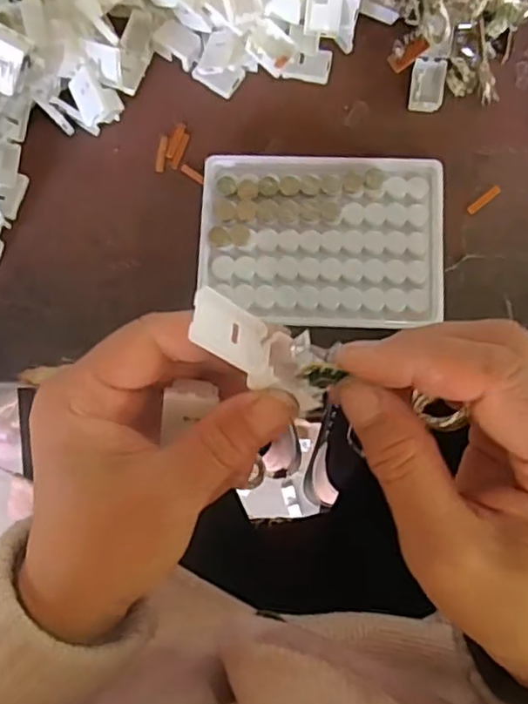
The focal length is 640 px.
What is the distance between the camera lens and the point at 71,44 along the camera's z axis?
0.336m

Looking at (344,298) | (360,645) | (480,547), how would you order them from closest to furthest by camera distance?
(480,547), (360,645), (344,298)

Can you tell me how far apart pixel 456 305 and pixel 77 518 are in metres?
0.221

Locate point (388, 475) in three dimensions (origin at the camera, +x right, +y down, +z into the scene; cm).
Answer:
(3.8, 3.7, 19.3)

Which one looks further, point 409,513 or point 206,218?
point 206,218

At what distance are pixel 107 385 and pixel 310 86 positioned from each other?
246mm

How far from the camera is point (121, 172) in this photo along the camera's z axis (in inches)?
14.54

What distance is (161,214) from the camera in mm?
365

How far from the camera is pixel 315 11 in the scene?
342 mm

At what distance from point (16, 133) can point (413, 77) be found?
0.228 m

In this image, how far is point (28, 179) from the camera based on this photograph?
0.368 meters

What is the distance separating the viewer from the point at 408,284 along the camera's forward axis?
341 millimetres

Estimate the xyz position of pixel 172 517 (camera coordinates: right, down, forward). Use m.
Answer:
(-0.031, 0.055, 0.212)

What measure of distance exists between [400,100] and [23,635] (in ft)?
1.063

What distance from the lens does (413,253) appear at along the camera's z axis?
343 millimetres

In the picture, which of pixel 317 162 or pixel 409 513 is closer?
pixel 409 513

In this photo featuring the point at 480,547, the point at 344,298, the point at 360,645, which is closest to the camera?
the point at 480,547

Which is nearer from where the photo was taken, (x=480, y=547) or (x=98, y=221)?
(x=480, y=547)

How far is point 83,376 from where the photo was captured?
21.0 cm

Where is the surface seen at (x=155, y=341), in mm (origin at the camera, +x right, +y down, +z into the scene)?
(-36, -3, 213)

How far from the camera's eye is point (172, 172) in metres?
0.367

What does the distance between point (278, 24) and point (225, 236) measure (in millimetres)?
125

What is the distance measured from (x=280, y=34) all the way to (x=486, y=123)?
0.417 feet
